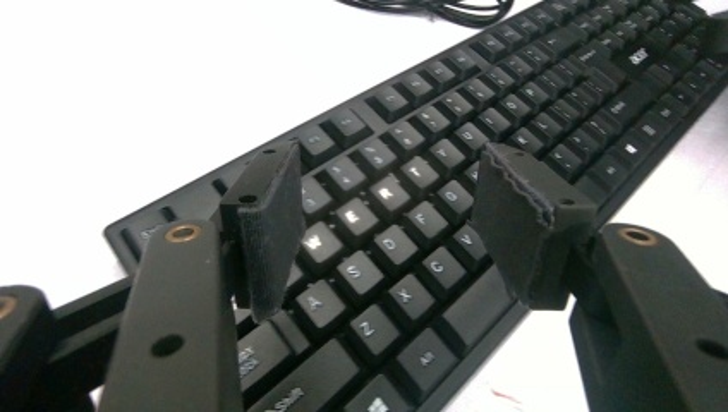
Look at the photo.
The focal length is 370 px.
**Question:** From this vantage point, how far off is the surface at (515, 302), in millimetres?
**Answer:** 151 mm

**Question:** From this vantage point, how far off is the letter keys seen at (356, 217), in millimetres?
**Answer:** 152 mm

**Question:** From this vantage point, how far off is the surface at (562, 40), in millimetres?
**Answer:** 238 mm

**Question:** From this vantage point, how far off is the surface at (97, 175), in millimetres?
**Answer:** 166 mm

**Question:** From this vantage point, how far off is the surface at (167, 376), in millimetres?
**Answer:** 48 mm

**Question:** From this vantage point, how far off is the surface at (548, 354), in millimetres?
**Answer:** 157 mm

